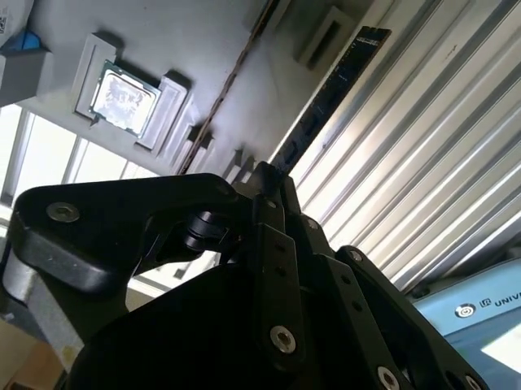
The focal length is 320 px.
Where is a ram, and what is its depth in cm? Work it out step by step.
Pixel: (334, 90)
Opposite edges: (277, 167), (377, 28)
Size in pixels = √((377 - 277)² + (167 - 28)²) = 171 px
True size ≈ 7.1 cm
Depth = focal length · true size / size in pixels = 320 · 7.1 / 171 = 13.3 cm
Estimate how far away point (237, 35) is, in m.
0.197
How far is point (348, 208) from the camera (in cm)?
27.0
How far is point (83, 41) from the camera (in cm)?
19.9
